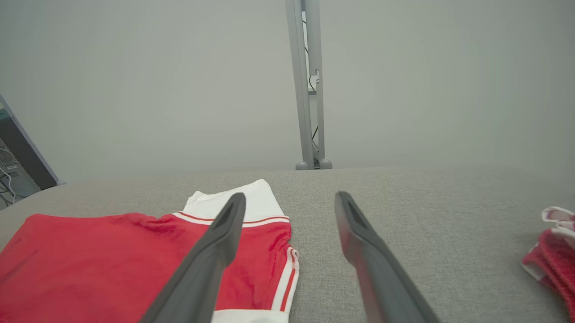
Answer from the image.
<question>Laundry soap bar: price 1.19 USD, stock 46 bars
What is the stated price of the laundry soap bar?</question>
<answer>The stated price of the laundry soap bar is 1.19 USD.</answer>
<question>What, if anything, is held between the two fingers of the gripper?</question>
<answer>The gripper is not holding anything between its fingers.</answer>
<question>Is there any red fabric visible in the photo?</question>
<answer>Yes, red fabric is visible in the photo.</answer>
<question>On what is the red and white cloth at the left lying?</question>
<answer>On the grey surface</answer>
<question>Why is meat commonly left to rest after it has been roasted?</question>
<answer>Resting helps the meat retain its juices when it is carved.</answer>
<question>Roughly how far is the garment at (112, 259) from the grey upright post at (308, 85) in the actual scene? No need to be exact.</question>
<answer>roughly 0.56 meters</answer>
